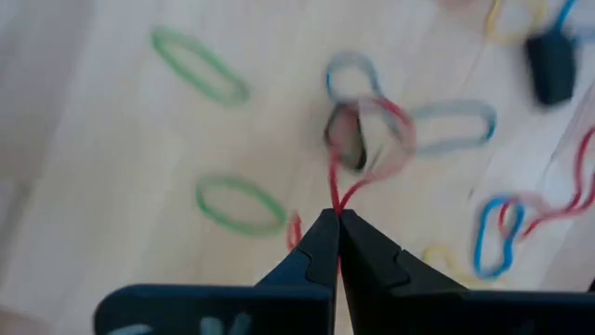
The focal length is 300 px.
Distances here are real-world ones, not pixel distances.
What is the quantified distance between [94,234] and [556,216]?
38.5 centimetres

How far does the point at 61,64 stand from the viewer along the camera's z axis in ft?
0.724

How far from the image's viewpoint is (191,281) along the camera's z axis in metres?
0.246

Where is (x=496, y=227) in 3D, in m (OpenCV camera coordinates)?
(0.168, 0.048, 0.255)

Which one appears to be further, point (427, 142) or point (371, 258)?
point (427, 142)

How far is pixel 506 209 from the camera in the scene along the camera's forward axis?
0.253 meters

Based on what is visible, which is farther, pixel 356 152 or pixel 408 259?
pixel 356 152

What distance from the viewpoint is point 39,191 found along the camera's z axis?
0.757ft

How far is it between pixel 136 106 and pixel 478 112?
26.9cm

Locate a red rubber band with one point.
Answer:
[373,148]

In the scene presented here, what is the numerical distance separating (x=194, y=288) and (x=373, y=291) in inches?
1.71

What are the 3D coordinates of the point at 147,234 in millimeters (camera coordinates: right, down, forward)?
(-122, 50, 239)

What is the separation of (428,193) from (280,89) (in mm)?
146

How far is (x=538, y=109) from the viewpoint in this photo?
0.243 meters

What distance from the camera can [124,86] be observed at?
0.225m

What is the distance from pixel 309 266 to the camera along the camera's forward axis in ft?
0.212

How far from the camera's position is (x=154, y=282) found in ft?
0.801
